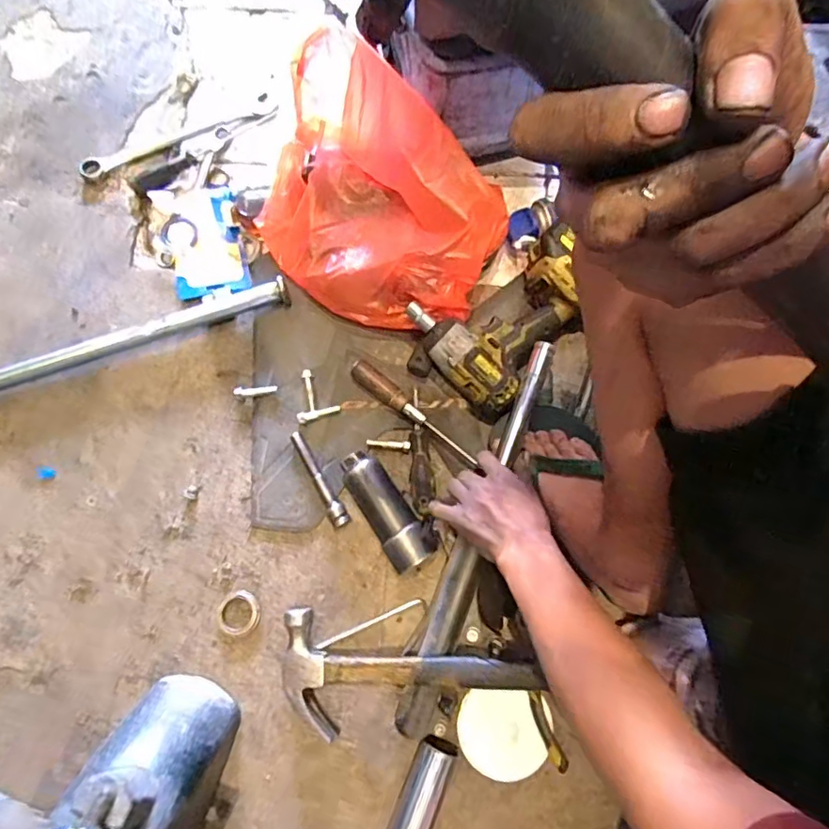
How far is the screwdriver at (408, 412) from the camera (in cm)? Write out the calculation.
Edge pixels: (352, 365), (478, 464)
Real span across the line of sight: about 20.0 cm
Span in pixels = sqrt((478 - 352)^2 + (464 - 365)^2) = 160 px
Focal length: about 530 px
Distance = focal length * real span / span in pixels = 530 * 20.0 / 160 = 66.2 cm
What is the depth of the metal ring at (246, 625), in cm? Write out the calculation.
Edge pixels: (239, 590), (239, 638)
Real span across the line of sight: about 5.5 cm
Span in pixels = 638 - 590 = 48 px
Distance = focal length * real span / span in pixels = 530 * 5.5 / 48 = 60.7 cm
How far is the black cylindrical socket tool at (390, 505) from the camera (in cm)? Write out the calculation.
Edge pixels: (354, 452), (422, 565)
Real span across the line of sight: about 15.3 cm
Span in pixels = sqrt((422 - 354)^2 + (565 - 452)^2) = 132 px
Distance = focal length * real span / span in pixels = 530 * 15.3 / 132 = 61.4 cm
